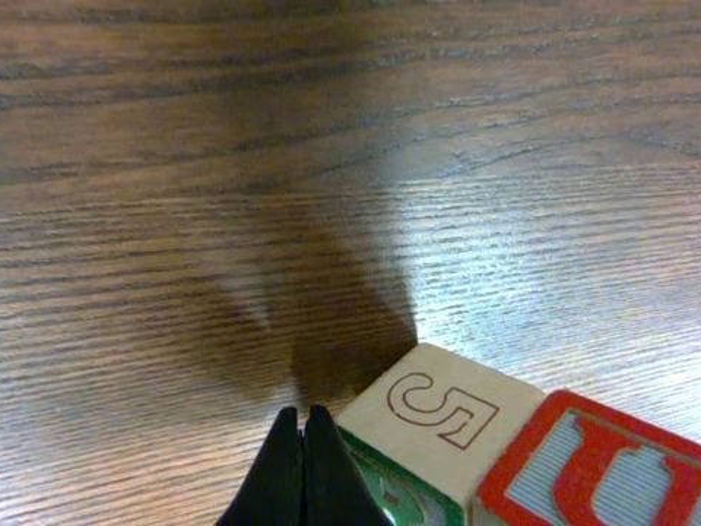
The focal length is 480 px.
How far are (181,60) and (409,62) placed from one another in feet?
0.13

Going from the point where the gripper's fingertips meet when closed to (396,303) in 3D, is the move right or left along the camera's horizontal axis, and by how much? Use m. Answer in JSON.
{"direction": "right", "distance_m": 0.019}

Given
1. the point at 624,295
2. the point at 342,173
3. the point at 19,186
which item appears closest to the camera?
the point at 19,186

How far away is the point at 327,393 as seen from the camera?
105mm

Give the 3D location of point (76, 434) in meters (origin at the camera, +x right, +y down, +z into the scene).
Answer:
(-0.051, 0.032, 0.083)

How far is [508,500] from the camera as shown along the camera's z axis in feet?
0.24

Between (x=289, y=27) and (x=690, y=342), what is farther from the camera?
(x=690, y=342)

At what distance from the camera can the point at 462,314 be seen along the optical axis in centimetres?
11.3

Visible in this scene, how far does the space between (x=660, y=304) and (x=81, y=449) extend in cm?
15.4

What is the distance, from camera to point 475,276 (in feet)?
0.36

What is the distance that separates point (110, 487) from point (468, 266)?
8.8cm

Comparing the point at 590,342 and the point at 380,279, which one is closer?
the point at 380,279

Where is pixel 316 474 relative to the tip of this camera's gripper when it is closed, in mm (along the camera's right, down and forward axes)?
(4, -3, -26)

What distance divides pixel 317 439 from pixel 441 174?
0.182 ft

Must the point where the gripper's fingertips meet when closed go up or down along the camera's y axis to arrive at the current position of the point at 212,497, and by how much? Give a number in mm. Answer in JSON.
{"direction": "down", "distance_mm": 18}

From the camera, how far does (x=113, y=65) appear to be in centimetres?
6.6

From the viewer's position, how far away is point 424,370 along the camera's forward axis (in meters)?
0.10

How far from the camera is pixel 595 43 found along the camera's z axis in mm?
100

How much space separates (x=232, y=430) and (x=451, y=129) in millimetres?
75

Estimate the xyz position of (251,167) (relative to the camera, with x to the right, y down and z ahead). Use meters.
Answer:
(-0.017, -0.016, 0.080)

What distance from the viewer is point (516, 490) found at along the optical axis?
0.07m

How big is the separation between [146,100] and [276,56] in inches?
0.85

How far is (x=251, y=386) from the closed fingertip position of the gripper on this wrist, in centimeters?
1.4

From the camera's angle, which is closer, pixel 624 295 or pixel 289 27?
pixel 289 27

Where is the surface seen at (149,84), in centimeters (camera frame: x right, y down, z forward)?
(-3.0, -2.7, 6.9)

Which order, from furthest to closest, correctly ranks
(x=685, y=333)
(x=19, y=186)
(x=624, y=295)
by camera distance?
(x=685, y=333) > (x=624, y=295) > (x=19, y=186)

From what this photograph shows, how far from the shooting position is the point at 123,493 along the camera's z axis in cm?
9.2
